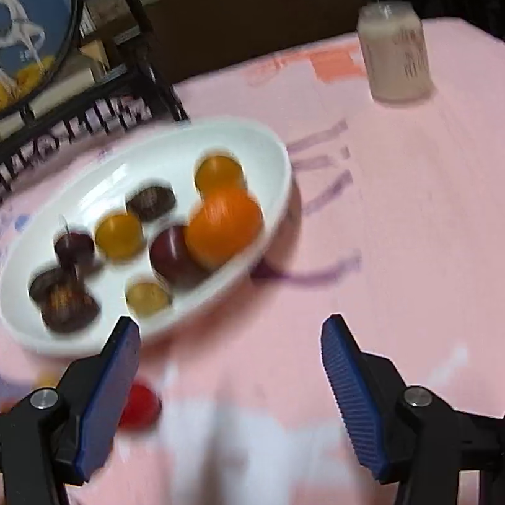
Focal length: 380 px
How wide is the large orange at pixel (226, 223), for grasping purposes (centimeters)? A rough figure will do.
approx. 5 cm
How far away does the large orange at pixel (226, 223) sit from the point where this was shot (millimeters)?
approx. 196 mm
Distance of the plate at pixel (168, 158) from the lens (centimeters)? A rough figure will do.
approx. 37 cm
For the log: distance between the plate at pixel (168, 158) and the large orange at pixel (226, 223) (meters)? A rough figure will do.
approx. 0.20 m
